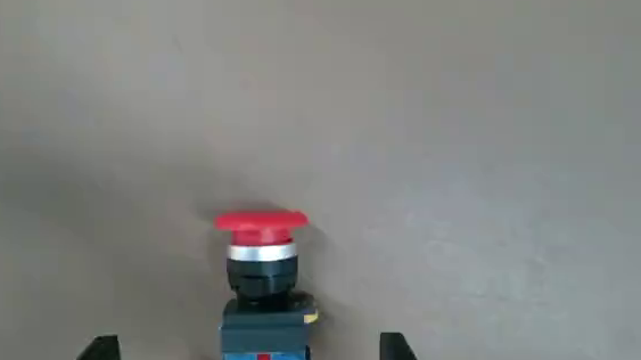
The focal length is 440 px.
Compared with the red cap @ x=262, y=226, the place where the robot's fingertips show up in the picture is lower.
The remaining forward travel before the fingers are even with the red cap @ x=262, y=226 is 2.0 centimeters.
